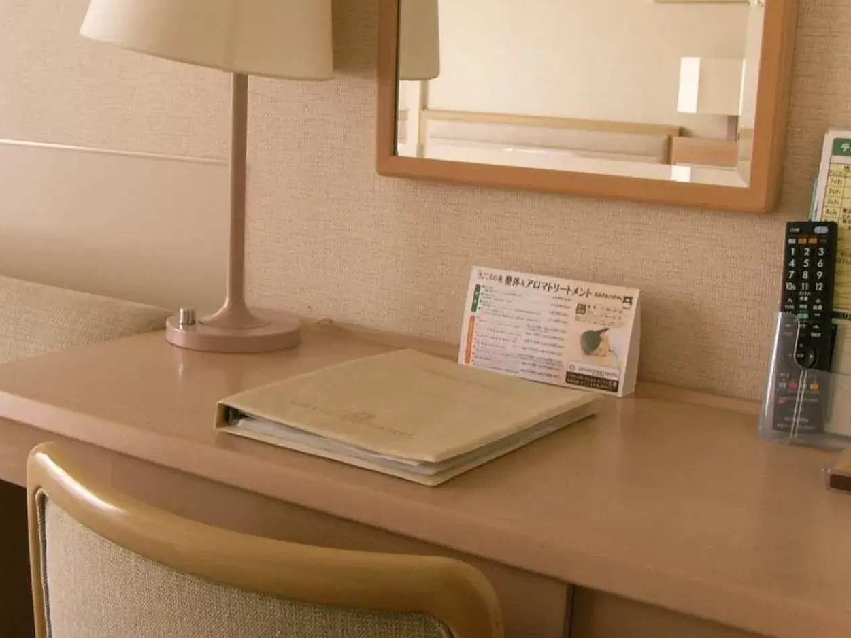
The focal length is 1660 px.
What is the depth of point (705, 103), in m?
1.671
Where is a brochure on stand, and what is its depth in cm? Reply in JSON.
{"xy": [552, 329], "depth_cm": 174.5}
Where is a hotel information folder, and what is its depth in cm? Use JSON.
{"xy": [403, 414], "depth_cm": 154.0}
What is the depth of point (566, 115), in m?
1.756
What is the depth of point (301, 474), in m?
1.455
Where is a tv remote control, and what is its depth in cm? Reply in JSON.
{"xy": [805, 328], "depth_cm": 156.4}
